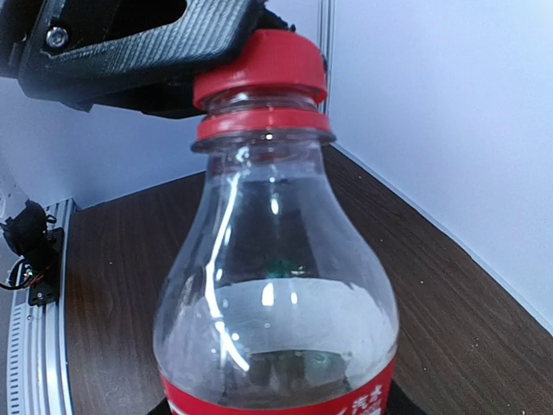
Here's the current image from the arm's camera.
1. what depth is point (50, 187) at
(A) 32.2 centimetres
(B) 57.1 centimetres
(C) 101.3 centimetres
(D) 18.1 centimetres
B
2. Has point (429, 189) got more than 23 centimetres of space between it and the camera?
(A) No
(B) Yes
B
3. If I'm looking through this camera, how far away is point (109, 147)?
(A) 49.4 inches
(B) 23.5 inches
B
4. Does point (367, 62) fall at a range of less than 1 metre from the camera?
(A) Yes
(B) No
A
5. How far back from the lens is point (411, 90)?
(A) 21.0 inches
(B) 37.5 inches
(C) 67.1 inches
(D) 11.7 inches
A
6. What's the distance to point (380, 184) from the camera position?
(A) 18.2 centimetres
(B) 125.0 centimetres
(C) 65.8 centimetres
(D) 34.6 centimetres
C
